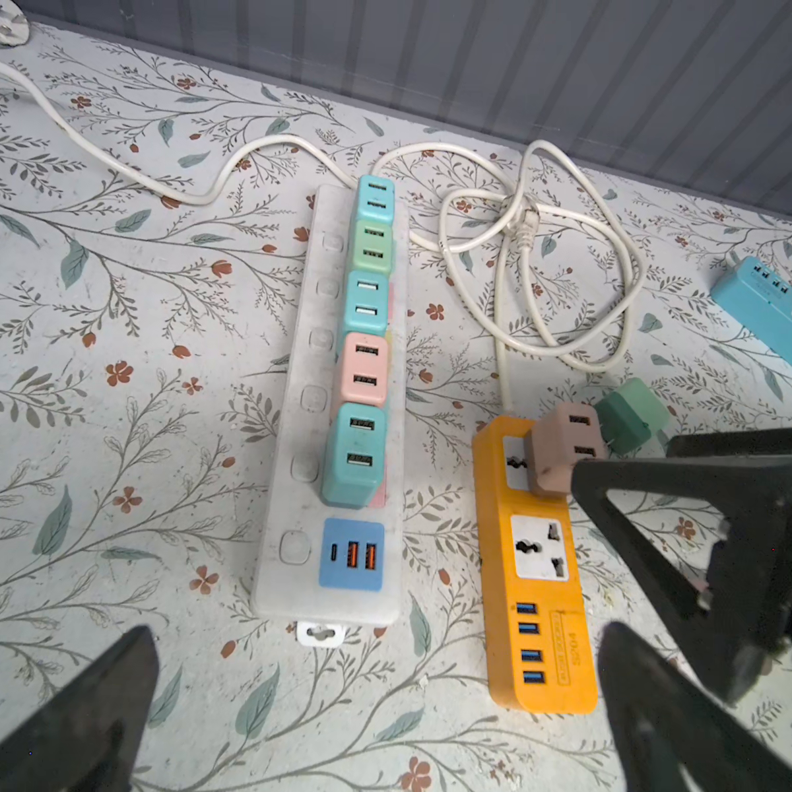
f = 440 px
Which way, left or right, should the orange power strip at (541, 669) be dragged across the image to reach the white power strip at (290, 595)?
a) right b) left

b)

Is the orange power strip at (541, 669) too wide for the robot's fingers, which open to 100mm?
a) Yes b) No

b)

